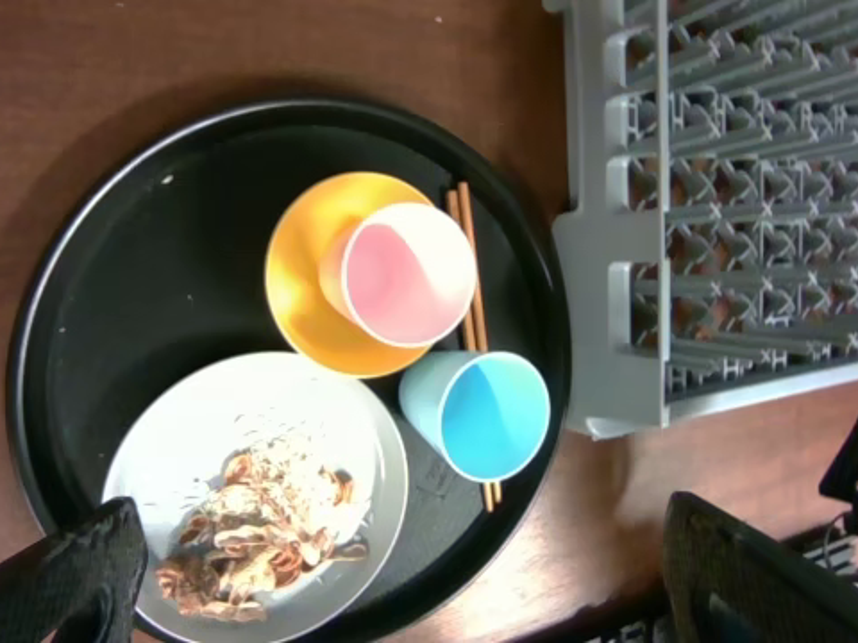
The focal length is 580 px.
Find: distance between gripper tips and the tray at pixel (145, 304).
Estimated at 29.1 cm.

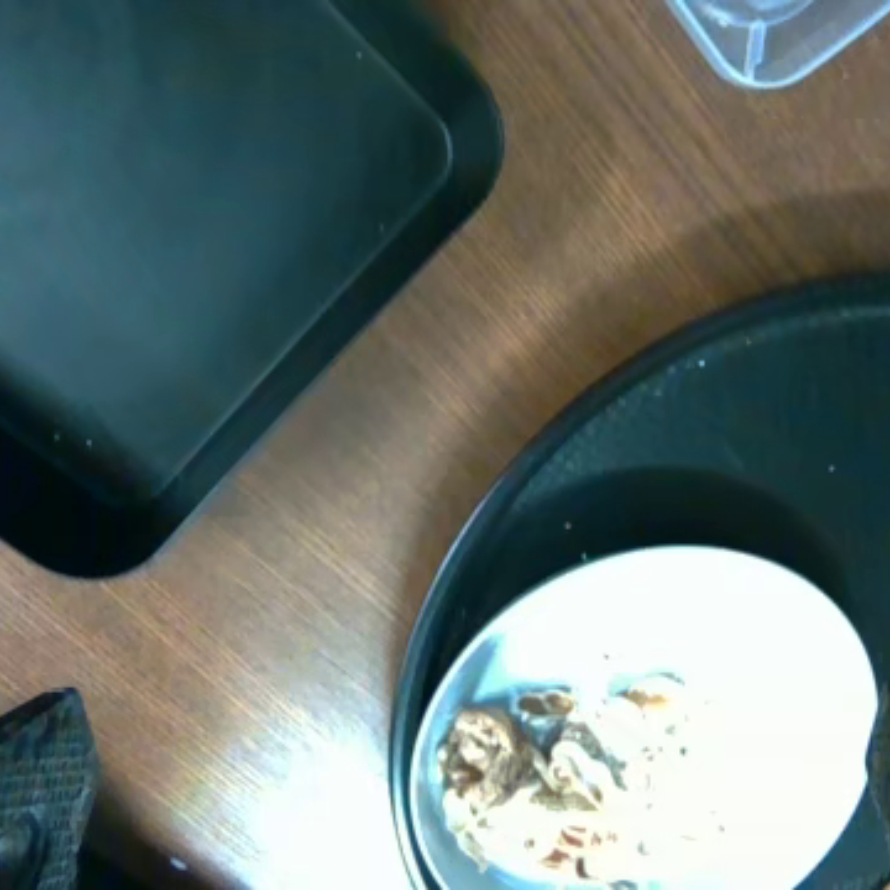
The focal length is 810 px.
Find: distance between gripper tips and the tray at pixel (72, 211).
Estimated at 22.0 cm.

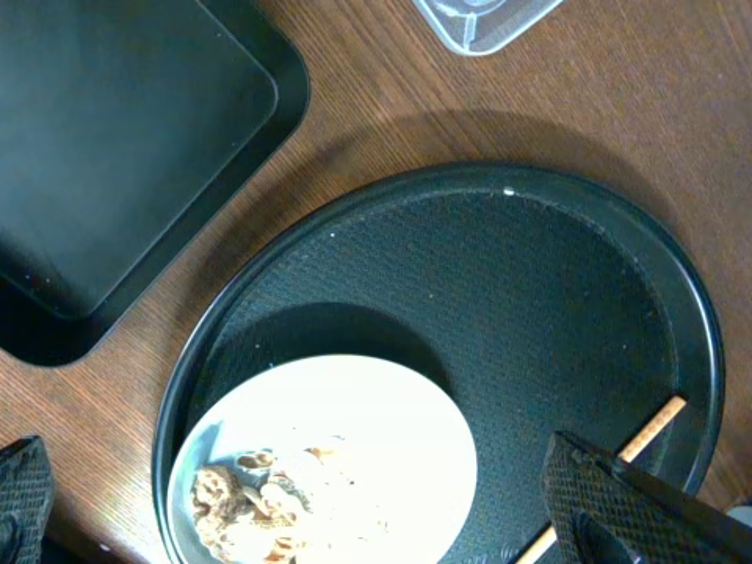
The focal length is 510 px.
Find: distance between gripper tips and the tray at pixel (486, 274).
Estimated at 23.4 cm.

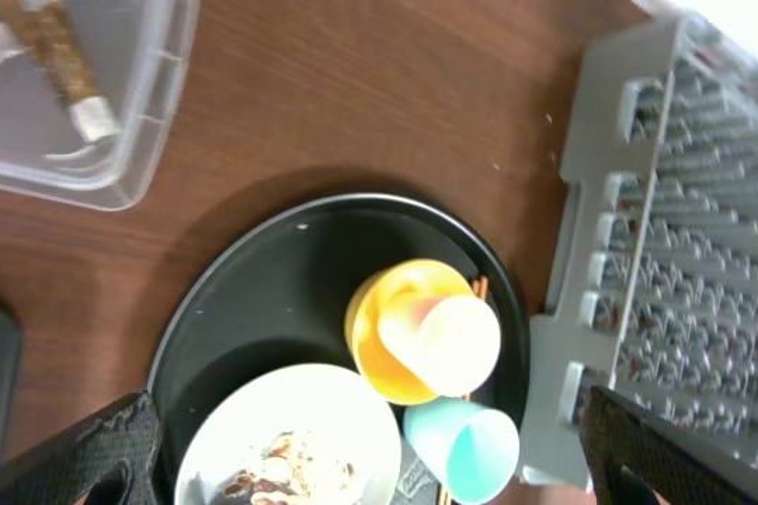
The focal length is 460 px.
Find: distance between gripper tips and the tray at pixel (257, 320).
Estimated at 28.2 cm.

